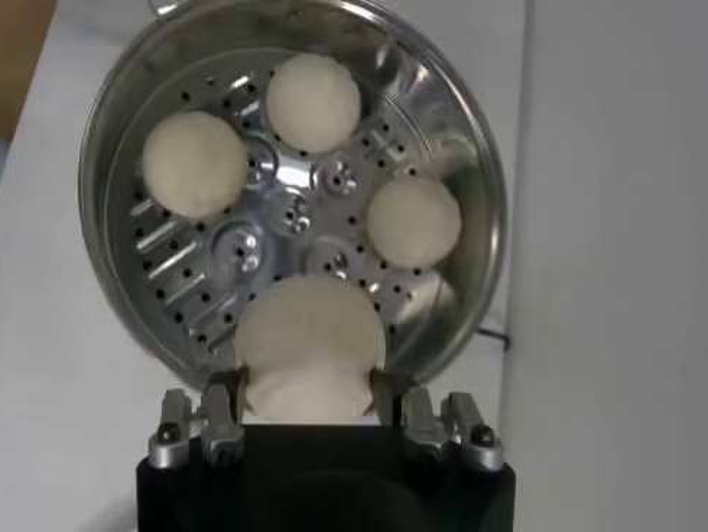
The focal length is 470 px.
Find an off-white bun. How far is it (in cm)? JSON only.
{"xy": [192, 146], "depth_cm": 33.1}
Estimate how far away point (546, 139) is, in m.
0.60
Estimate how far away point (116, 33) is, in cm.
54.2
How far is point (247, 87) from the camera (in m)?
0.39
